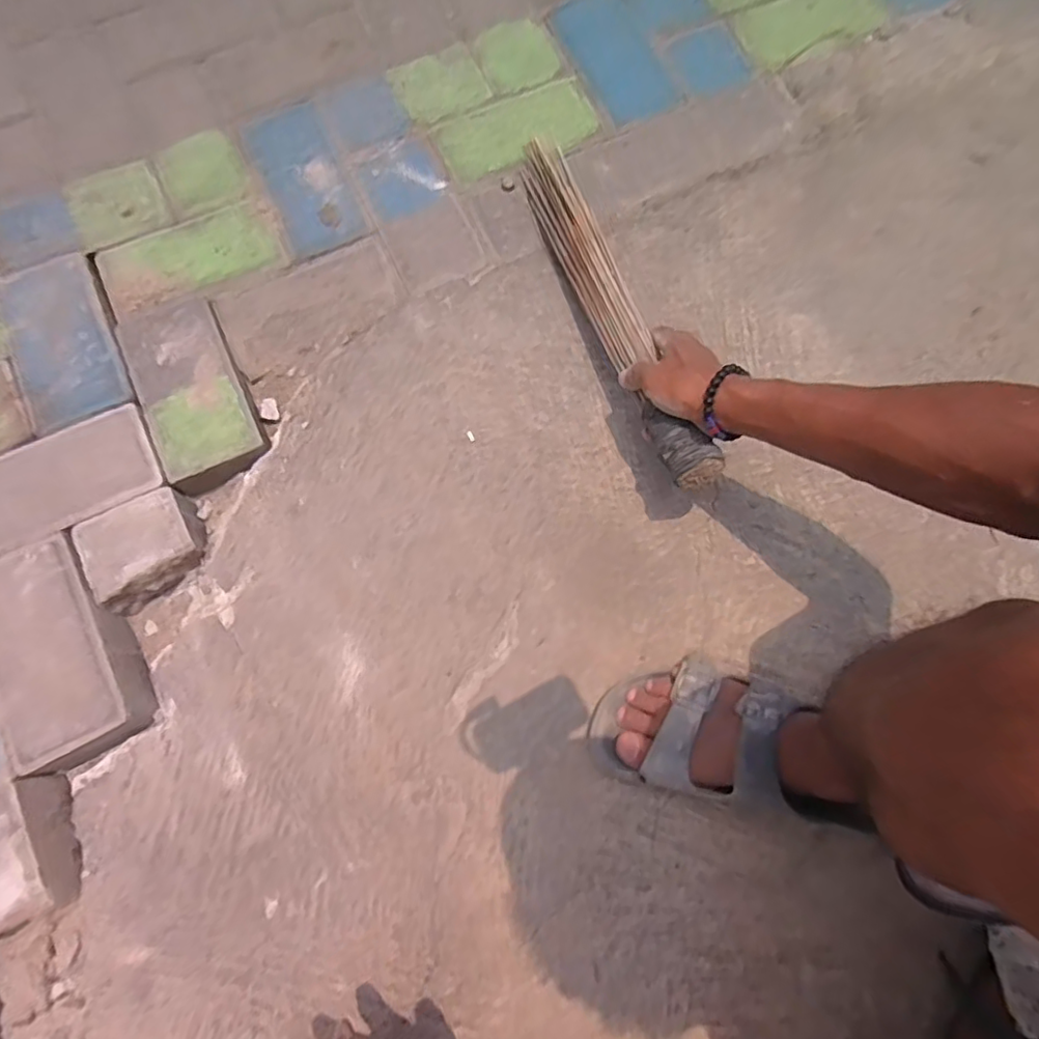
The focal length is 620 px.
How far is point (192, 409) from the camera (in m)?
0.649
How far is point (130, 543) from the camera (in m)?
0.602
